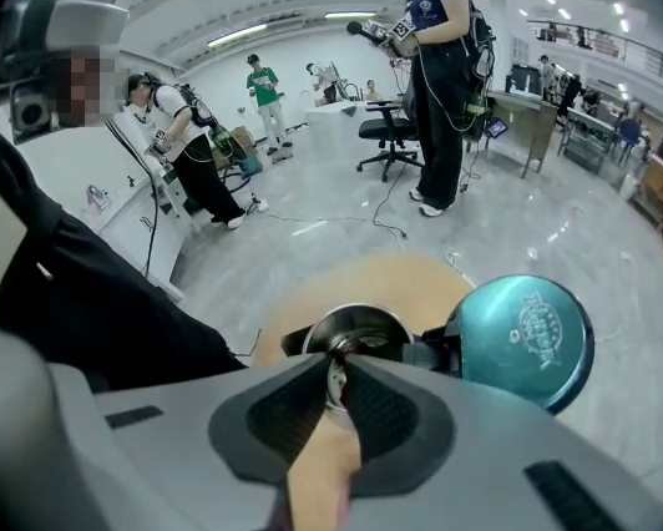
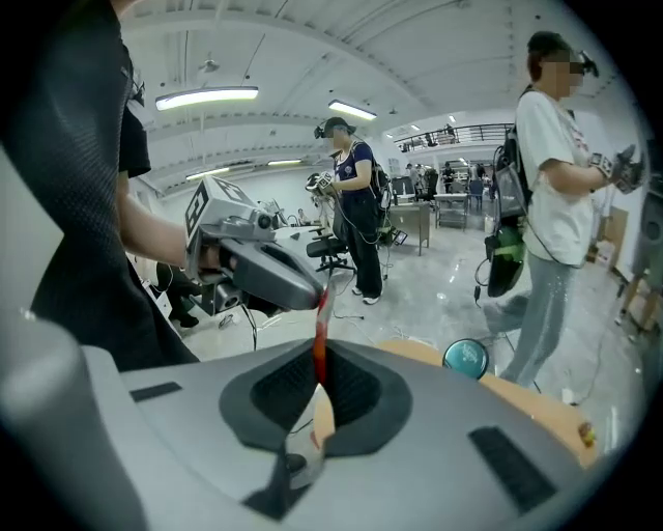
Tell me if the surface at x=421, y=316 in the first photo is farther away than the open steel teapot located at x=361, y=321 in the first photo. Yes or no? Yes.
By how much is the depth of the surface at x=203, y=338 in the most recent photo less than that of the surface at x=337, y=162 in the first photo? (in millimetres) 714 mm.
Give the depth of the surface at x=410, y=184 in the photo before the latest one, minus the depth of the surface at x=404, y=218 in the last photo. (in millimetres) -755 mm.
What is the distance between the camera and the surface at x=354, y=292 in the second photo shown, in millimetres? About 1689 mm.
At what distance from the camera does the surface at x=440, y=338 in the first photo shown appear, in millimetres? About 124 mm.
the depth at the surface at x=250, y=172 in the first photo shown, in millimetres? About 2557 mm.
